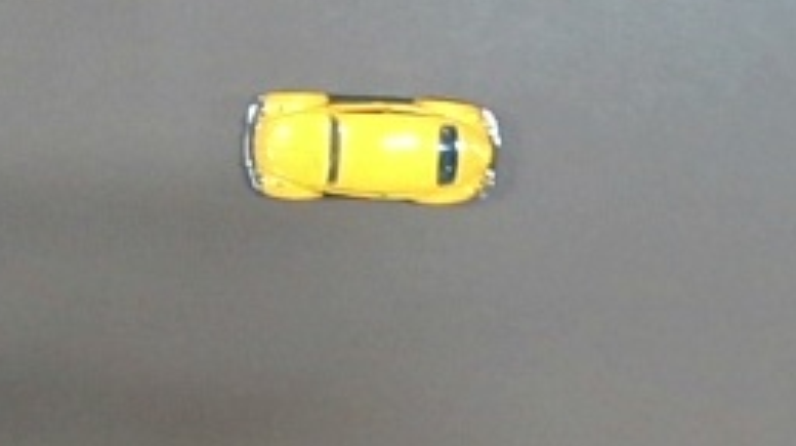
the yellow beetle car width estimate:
1.7in
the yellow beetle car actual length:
4.4in
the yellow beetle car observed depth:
20.2in
